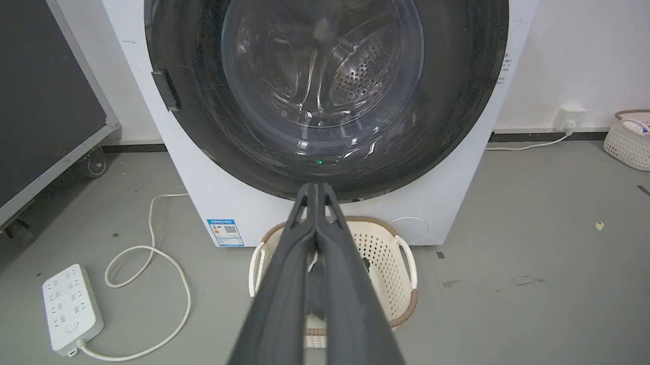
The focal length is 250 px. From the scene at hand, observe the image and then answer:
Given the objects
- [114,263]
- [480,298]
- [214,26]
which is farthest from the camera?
[114,263]

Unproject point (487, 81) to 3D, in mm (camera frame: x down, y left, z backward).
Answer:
(-133, -229, -333)

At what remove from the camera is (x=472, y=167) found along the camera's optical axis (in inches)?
18.79

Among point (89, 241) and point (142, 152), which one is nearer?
point (89, 241)

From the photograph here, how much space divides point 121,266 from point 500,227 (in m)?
1.095

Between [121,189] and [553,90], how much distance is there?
172.5 centimetres

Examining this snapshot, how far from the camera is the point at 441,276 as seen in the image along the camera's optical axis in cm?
60.7

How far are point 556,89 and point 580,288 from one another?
748 mm

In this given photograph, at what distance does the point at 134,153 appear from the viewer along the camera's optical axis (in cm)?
117.4

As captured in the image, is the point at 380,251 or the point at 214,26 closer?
the point at 214,26

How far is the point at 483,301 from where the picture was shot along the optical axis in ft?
1.812

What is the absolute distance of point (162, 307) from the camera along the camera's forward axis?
0.583m

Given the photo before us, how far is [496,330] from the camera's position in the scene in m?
0.504

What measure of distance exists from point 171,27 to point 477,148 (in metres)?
0.528

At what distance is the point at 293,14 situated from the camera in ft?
1.164

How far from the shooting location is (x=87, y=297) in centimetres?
58.4

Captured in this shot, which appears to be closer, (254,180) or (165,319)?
(254,180)

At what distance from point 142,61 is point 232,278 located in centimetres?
51.5

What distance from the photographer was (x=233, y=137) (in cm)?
42.6

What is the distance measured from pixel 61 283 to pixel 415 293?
0.879m

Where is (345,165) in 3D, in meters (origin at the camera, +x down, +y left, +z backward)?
(-0.022, -0.043, -0.446)

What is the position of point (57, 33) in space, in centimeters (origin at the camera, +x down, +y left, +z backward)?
(-50.3, 91.7, -79.7)

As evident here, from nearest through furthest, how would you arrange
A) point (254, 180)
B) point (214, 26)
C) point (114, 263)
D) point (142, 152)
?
point (214, 26) → point (254, 180) → point (114, 263) → point (142, 152)
